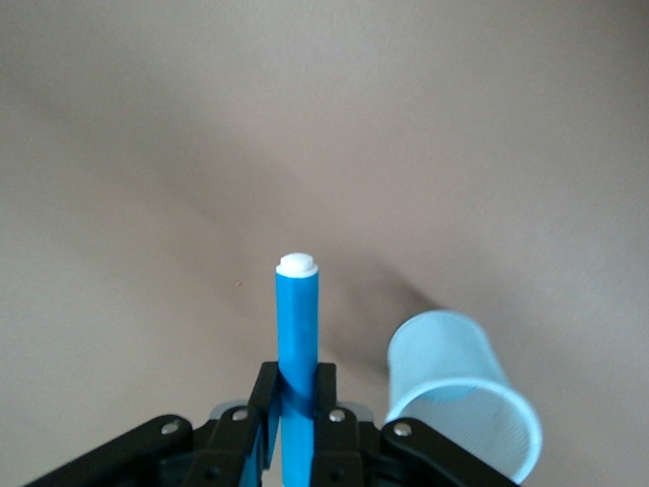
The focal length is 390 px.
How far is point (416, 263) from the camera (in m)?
0.300
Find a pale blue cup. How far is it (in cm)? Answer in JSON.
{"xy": [449, 383], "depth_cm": 22.1}
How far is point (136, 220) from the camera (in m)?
0.324
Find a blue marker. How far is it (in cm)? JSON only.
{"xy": [296, 274], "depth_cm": 12.9}
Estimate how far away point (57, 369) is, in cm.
37.9
